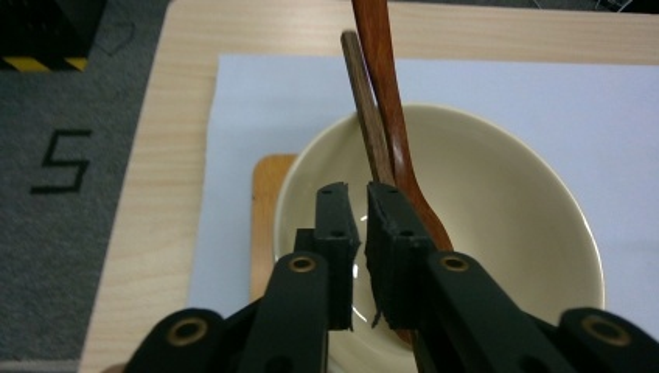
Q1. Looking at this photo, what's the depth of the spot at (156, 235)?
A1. 20.2 centimetres.

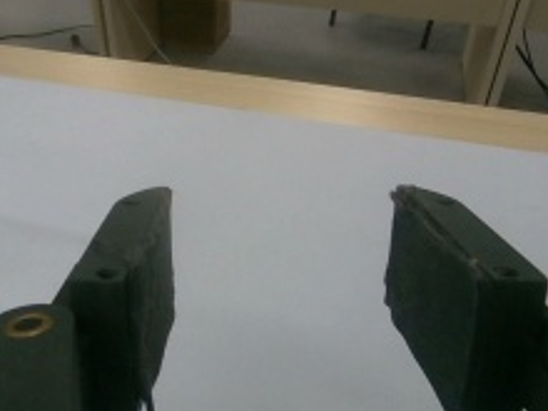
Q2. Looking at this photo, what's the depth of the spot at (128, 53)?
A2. 188.2 centimetres.

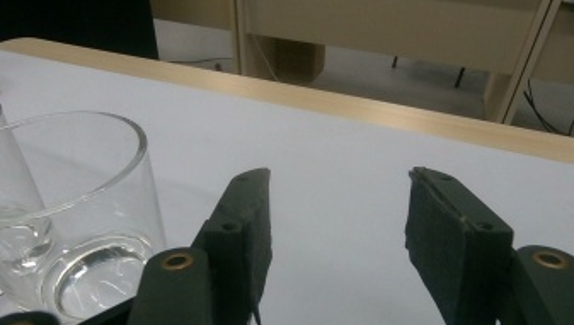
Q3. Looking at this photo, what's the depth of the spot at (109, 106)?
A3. 36.7 centimetres.

